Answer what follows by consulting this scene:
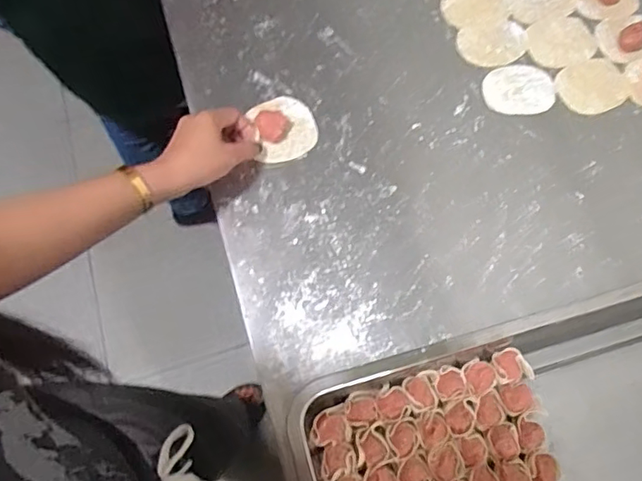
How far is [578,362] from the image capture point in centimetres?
49.4

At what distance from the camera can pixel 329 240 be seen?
565mm

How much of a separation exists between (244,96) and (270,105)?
39 mm

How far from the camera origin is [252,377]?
1.289 meters

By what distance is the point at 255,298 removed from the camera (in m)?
0.550

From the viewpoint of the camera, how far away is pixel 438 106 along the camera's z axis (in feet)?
2.017

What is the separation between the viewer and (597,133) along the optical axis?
58.7cm

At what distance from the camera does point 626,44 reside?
2.013ft

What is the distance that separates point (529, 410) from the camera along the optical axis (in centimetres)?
45.4

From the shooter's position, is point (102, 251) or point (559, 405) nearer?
point (559, 405)

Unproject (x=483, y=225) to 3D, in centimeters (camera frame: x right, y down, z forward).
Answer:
(17.7, -1.6, 55.7)

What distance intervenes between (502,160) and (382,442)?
0.334 metres

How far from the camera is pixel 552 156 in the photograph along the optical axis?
0.580 m

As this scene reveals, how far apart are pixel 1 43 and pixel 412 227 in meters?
1.459

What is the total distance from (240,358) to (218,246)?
31.2 centimetres

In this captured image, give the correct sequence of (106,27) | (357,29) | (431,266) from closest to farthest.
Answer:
(431,266) → (357,29) → (106,27)

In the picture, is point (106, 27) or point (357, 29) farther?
point (106, 27)

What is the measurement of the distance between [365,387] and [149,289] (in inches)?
41.53

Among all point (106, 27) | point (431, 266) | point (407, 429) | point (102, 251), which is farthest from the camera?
point (102, 251)

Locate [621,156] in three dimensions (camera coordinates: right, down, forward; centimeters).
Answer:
(34.5, -9.6, 57.4)

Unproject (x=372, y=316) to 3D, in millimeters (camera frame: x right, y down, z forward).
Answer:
(54, 77, 532)

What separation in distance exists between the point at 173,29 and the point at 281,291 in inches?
14.05

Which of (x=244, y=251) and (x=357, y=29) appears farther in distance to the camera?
(x=357, y=29)
